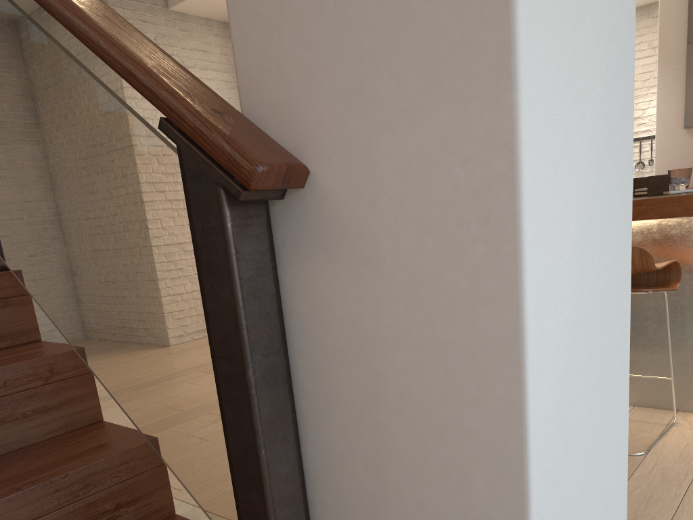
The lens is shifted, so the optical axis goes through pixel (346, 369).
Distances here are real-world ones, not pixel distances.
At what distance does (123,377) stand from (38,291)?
36cm

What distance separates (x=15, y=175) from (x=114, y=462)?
675mm

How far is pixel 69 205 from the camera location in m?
1.19

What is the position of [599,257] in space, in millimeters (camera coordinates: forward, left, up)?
(882, -378, 168)

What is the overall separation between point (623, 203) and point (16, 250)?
4.29 ft

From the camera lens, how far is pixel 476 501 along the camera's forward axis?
2.65 ft

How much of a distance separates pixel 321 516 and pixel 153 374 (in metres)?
0.43

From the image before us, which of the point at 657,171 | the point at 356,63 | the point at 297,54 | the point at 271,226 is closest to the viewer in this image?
the point at 356,63

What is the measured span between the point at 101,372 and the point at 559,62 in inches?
41.3

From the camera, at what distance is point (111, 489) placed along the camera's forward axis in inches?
48.3

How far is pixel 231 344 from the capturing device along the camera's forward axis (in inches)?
35.8

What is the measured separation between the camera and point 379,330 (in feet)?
2.76

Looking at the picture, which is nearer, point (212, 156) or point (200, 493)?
point (212, 156)

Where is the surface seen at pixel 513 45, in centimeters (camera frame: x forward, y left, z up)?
(63, -18, 34)

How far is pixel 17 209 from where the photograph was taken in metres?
1.34

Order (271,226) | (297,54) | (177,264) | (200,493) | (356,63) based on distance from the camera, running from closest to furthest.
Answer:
(356,63), (297,54), (271,226), (177,264), (200,493)

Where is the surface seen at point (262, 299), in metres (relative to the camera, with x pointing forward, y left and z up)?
(0.91, 0.13, 0.11)

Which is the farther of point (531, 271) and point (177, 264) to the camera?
point (177, 264)

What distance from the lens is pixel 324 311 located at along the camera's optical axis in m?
0.90

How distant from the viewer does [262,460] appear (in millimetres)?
938

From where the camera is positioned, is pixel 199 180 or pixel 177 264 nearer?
pixel 199 180

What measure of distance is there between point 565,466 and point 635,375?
1885mm

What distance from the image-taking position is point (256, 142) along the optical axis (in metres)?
0.82
